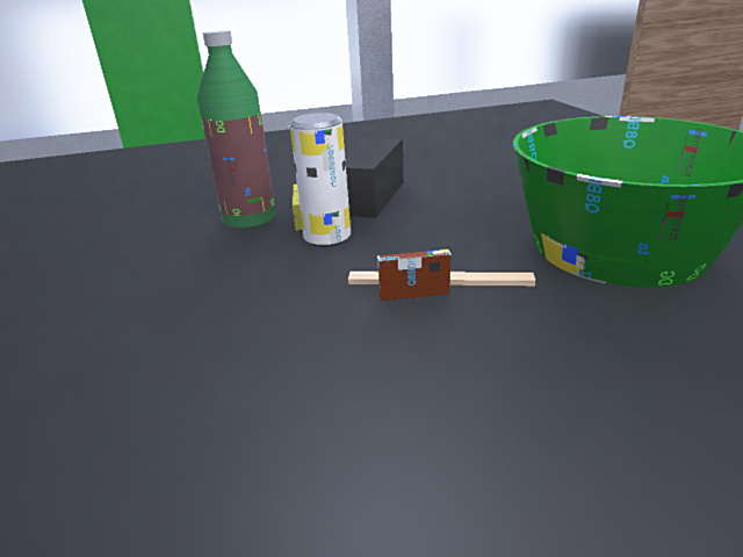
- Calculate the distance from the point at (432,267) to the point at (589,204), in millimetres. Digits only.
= 140
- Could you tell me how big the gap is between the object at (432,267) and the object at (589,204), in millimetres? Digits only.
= 99
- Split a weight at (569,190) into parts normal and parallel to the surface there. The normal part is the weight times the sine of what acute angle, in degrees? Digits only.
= 16
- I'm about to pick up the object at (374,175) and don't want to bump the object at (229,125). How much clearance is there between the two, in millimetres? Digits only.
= 72
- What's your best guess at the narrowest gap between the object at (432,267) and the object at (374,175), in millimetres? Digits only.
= 180
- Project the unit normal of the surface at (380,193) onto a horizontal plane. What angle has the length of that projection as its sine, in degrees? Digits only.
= 90
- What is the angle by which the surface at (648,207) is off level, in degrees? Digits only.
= 74
